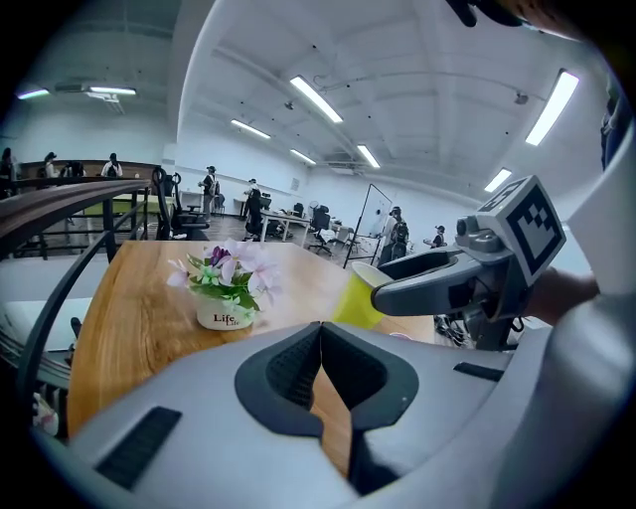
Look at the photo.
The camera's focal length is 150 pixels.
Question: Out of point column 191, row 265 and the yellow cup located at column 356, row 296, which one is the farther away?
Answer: Point column 191, row 265

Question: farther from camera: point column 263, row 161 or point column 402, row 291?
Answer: Point column 263, row 161

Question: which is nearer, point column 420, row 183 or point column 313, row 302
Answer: Point column 313, row 302

